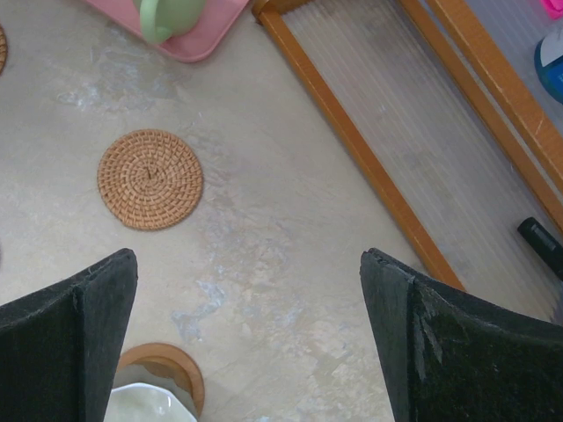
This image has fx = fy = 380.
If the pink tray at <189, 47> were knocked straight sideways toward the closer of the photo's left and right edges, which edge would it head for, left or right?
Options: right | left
left
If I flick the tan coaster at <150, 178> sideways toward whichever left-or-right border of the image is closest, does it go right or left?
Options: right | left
left
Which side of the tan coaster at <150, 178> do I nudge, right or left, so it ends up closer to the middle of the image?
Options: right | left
left
